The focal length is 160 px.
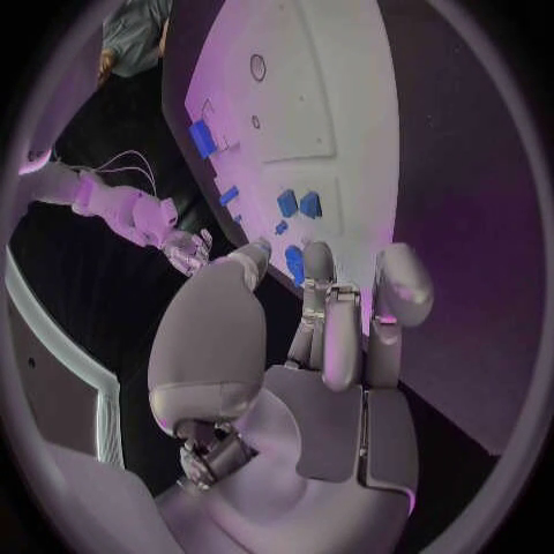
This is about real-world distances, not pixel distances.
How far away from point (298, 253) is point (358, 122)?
17.8 cm

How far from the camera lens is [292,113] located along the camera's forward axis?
0.104 meters

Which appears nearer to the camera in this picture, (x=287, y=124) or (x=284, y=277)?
(x=287, y=124)

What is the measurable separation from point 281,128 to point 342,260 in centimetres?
13.9

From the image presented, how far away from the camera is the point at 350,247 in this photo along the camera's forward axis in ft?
0.537

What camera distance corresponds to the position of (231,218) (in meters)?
0.500

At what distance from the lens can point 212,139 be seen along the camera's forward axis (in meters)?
0.228

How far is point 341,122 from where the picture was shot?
0.089 metres

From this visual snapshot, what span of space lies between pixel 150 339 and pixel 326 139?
1.515m

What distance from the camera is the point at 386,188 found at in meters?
0.095

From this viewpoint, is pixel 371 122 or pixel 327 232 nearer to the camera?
pixel 371 122

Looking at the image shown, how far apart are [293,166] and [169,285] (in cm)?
123.8

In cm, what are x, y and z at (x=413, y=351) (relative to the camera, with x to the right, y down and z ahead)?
(18.8, 8.1, 16.1)

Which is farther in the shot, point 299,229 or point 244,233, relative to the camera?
point 244,233

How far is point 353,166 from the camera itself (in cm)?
10.5

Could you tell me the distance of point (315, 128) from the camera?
101 millimetres

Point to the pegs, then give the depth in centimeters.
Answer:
(287, 203), 17.2 centimeters

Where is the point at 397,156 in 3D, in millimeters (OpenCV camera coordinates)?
(79, -65, 74)
